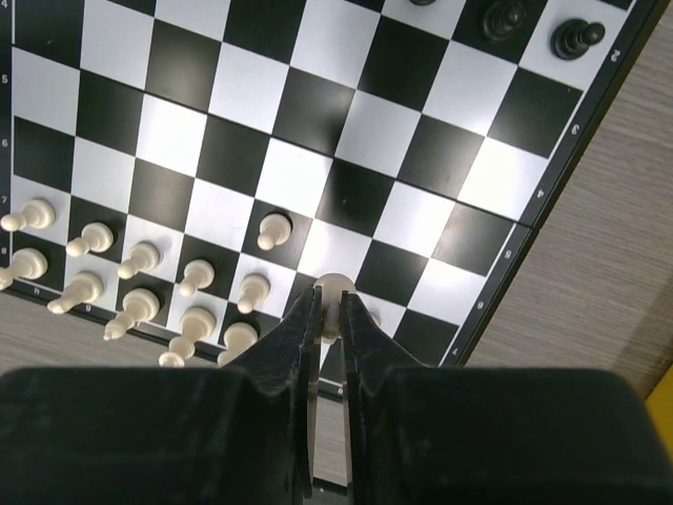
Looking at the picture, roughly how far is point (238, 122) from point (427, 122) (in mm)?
88

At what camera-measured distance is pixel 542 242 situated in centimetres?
22.2

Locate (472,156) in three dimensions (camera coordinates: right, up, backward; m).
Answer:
(0.063, 0.045, -0.192)

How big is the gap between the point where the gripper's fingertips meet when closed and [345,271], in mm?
70

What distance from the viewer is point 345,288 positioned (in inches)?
6.08

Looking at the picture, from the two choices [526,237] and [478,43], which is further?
[526,237]

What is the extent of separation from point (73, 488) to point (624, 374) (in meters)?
0.299

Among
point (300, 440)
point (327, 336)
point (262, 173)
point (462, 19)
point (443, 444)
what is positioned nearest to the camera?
point (443, 444)

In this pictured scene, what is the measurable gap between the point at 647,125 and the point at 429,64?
0.367 ft

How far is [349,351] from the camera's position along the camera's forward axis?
9.2cm

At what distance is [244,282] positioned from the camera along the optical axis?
22.0cm

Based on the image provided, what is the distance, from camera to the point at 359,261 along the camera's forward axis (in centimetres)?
21.6

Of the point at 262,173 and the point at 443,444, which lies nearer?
the point at 443,444

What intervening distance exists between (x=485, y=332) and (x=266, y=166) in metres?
0.159

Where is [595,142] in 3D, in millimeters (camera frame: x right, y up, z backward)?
(126, 54, -200)

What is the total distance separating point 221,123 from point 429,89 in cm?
9.7

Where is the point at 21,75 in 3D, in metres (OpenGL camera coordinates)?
(-0.151, 0.084, -0.195)

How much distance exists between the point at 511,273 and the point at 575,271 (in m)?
0.044

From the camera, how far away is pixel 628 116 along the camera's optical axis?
0.638 feet

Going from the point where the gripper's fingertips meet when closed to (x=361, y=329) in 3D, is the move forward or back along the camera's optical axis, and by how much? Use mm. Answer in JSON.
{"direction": "back", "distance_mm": 44}

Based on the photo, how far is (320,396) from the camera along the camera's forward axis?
9.96 inches

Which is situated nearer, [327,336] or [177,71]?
[327,336]

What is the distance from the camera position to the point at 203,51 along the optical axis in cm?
18.3

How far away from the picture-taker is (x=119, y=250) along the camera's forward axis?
225mm

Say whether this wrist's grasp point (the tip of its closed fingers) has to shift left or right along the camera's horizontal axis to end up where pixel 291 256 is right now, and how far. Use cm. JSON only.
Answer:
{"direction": "left", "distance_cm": 2.2}

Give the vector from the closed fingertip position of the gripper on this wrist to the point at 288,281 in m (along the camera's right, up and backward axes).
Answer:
(-0.024, 0.002, -0.075)

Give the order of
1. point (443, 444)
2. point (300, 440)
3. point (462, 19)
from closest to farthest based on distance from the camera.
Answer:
1. point (443, 444)
2. point (300, 440)
3. point (462, 19)
